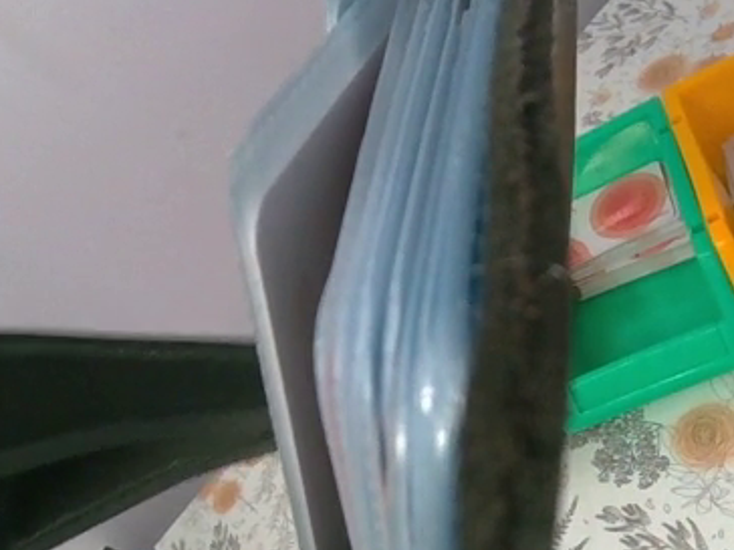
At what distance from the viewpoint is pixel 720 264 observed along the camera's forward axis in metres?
0.442

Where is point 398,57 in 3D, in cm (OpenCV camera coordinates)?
(0.3, -1.9, 7.6)

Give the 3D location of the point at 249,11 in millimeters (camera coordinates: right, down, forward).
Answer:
(-87, -198, 678)

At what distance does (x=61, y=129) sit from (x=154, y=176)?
0.243 ft

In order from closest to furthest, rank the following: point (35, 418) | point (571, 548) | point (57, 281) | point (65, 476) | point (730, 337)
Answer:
1. point (35, 418)
2. point (65, 476)
3. point (730, 337)
4. point (571, 548)
5. point (57, 281)

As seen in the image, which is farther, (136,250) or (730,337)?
(136,250)

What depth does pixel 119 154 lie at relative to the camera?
0.662 metres

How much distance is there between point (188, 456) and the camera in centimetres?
11.9

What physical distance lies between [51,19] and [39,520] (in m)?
0.552

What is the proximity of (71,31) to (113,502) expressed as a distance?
1.829 feet

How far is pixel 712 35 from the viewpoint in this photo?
0.661m

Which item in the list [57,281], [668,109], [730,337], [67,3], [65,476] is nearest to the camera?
[65,476]

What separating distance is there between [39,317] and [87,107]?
160 millimetres

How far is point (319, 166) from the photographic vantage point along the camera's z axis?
73mm

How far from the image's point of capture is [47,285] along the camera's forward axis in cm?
66.5

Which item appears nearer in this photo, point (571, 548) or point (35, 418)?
point (35, 418)

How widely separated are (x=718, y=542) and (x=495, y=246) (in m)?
0.426

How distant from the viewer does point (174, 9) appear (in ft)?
2.133

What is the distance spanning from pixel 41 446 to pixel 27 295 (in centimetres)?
60.1

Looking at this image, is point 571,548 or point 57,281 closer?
point 571,548

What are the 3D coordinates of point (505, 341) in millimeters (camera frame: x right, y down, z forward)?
(9, 4, 55)

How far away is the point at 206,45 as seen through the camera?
0.670 meters

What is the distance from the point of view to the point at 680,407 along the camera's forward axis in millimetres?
484
